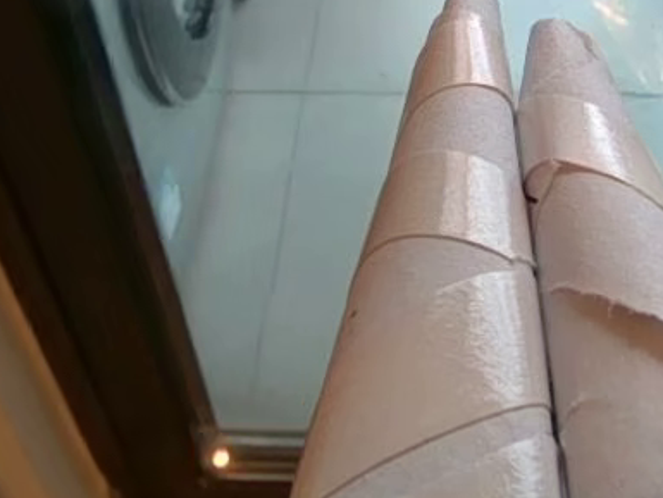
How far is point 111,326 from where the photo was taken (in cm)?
94.5

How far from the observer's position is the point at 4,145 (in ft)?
2.498

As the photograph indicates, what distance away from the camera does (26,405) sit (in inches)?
37.05

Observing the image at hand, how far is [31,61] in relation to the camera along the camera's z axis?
27.39 inches
